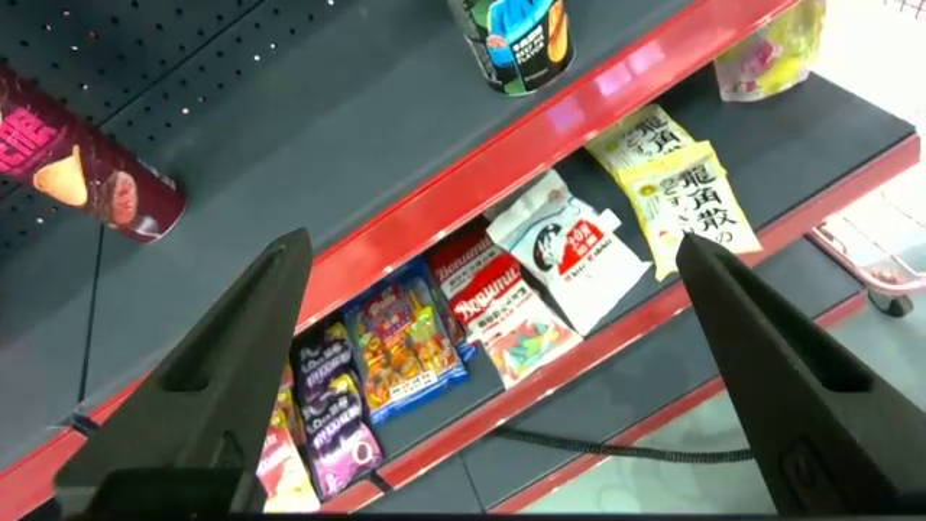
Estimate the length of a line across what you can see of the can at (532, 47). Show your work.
Physical size ≈ 6.5 cm
Opposite edges: (470, 47), (572, 47)
Size in pixels = 572 − 470 = 102 px
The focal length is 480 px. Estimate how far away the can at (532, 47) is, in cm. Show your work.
Distance = focal length × physical size / size in pixels = 480 × 6.5 / 102 = 30.6 cm
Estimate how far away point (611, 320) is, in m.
0.658
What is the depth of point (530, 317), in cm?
67.8
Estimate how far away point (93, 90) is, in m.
0.475
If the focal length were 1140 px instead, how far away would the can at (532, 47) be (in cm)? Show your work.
Distance = focal length × physical size / size in pixels = 1140 × 6.5 / 102 = 72.6 cm
